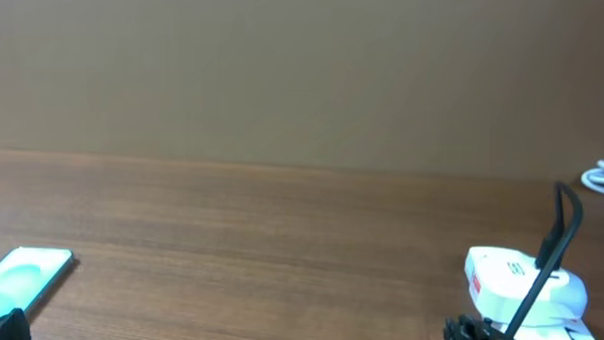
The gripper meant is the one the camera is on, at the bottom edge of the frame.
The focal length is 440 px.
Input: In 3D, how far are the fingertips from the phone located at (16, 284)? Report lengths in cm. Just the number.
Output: 36.8
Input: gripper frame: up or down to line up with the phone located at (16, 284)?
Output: down
